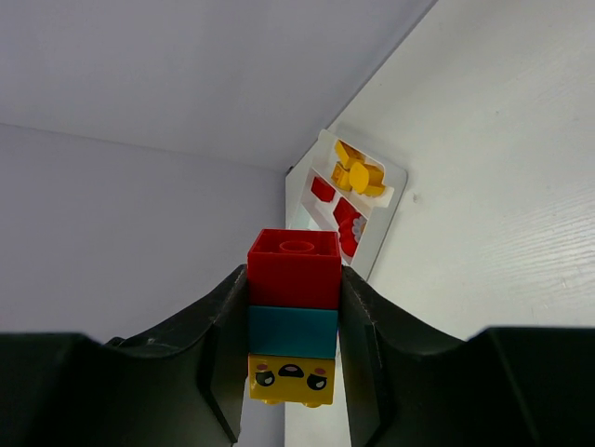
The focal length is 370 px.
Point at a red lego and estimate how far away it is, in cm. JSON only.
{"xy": [294, 264], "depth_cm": 12.5}
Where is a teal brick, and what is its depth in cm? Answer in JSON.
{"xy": [282, 331], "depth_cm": 13.0}
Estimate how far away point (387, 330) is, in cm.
8.1
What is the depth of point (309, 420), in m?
0.679
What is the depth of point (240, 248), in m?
0.917
